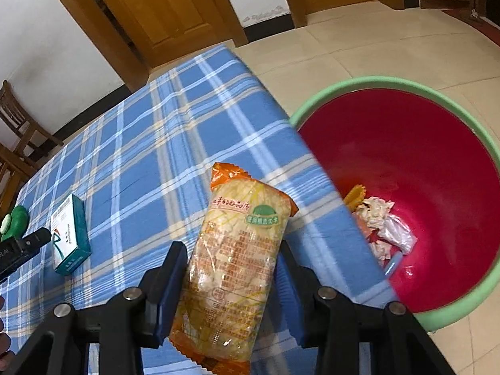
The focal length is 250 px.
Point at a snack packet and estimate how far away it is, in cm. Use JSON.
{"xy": [232, 263], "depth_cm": 10.5}
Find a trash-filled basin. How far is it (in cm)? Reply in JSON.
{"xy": [397, 137], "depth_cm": 25.1}
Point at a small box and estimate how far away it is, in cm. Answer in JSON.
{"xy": [70, 239], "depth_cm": 21.2}
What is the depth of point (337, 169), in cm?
31.5
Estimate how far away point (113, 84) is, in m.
1.70
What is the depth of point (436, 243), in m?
0.26
